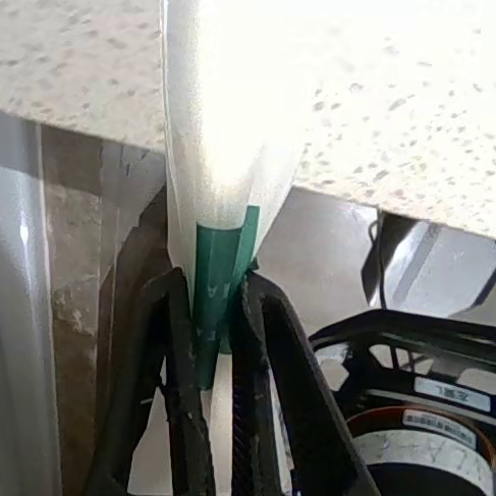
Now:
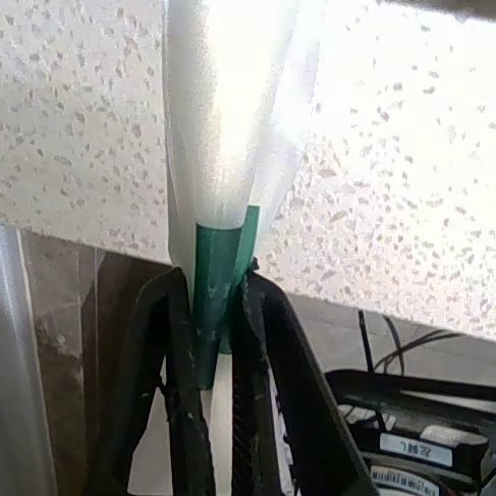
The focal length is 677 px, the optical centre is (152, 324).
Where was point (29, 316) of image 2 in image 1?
[46, 285]
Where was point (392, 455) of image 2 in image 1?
[428, 398]
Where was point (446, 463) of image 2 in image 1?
[484, 409]
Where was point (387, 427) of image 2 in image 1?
[422, 372]
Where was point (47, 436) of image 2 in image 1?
[56, 419]
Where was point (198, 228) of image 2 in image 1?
on the gripper
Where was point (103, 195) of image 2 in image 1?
[154, 85]
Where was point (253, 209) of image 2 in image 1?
on the gripper
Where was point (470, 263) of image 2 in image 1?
out of view
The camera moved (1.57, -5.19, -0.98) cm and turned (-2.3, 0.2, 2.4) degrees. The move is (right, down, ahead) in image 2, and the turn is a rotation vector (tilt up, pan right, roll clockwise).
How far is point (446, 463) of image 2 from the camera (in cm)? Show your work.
Match in image 1: (484, 409)
Lens distortion: small
Corrected for the turn = (484, 409) rotated by (2.3, -0.2, -2.4) degrees = (482, 368)
Parallax in y = 368 − 463 = -95 px
Pixels from centre = 368 − 324 = 44 px
Depth = (focal length × move down − pixels from centre × move ahead) / parallax = (677 × (-5.19) − 44 × (-0.98)) / (-95) = (-3513.63 − (-43.12)) / (-95) = -3470.51 / (-95) = 36.5 cm
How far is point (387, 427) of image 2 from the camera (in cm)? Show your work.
Match in image 1: (422, 372)
Lens distortion: small
Corrected for the turn = (422, 372) rotated by (2.3, -0.2, -2.4) degrees = (420, 333)
Parallax in y = 333 − 427 = -94 px
Pixels from centre = 333 − 324 = 9 px
Depth = (focal length × move down − pixels from centre × move ahead) / parallax = (677 × (-5.19) − 9 × (-0.98)) / (-94) = (-3513.63 − (-8.82)) / (-94) = -3504.81 / (-94) = 37.3 cm
